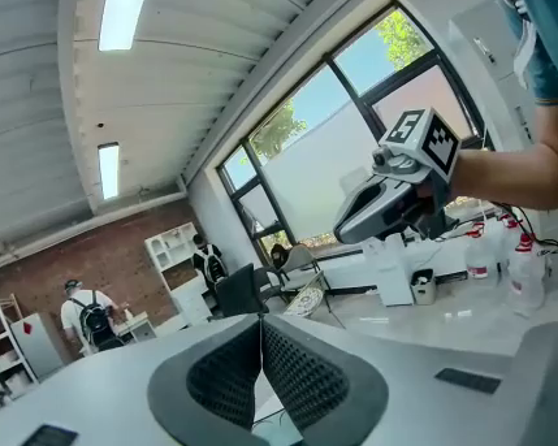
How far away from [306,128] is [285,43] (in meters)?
1.232

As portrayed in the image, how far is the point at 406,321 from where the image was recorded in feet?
5.784

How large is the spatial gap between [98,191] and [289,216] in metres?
3.742

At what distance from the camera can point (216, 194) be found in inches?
166.12

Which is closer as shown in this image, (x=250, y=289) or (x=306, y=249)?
(x=250, y=289)

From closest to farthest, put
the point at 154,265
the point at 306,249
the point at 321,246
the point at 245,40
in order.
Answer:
the point at 245,40 < the point at 306,249 < the point at 321,246 < the point at 154,265

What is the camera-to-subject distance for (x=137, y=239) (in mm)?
3915

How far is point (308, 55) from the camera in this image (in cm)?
199.7

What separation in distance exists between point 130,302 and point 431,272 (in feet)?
17.414

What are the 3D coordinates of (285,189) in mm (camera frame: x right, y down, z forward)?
(121, -609, 3505)

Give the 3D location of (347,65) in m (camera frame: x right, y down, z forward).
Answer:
(0.948, -2.049, 2.118)

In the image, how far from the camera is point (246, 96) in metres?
2.559

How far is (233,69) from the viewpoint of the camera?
217.0cm

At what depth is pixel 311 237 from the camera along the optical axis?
353.6 cm

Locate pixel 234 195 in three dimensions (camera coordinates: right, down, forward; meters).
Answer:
(-1.012, -0.631, 4.400)

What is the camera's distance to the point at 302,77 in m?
2.439

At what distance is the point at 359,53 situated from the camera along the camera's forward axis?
1.966 meters

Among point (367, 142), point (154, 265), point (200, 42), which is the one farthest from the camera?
point (154, 265)

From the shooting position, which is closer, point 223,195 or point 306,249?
point 306,249

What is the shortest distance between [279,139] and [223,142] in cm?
107.6

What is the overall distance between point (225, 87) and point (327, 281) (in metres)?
3.339

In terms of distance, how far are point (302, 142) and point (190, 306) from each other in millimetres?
3868

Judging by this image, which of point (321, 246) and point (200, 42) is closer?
point (200, 42)
